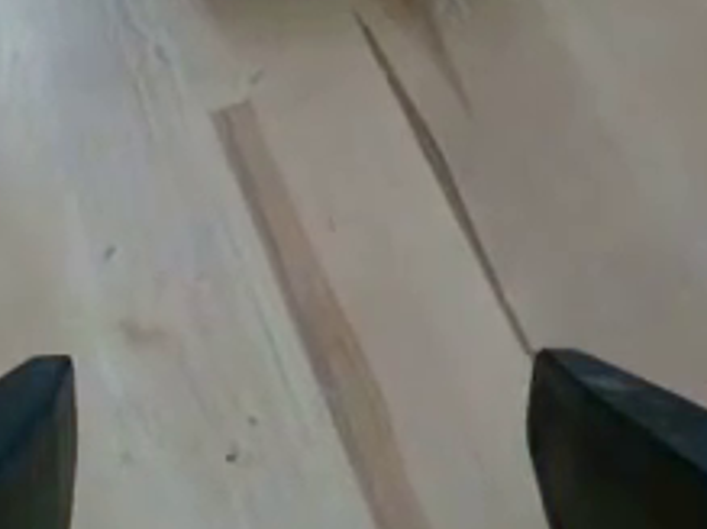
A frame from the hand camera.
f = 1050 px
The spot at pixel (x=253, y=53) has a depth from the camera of 10.3 inches.
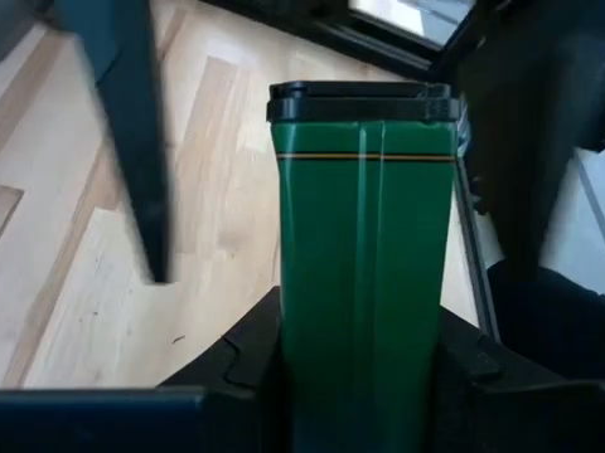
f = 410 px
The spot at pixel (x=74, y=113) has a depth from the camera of 12.2 inches.
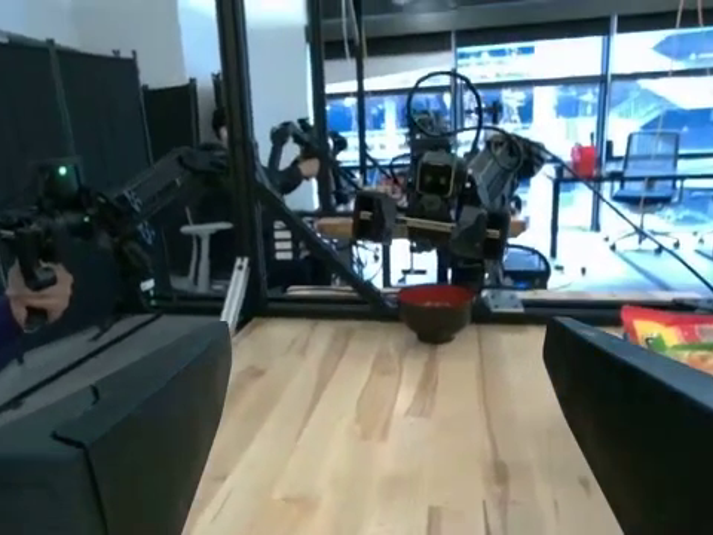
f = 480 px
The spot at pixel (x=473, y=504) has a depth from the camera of 15.1 inches.
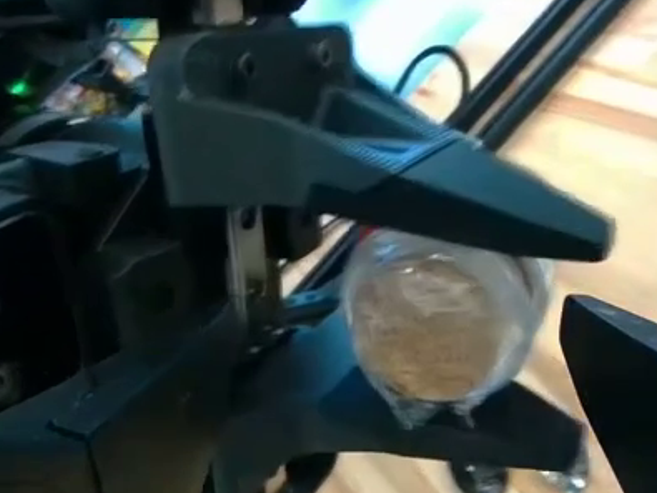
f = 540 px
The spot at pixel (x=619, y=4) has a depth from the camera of 21.0 inches.
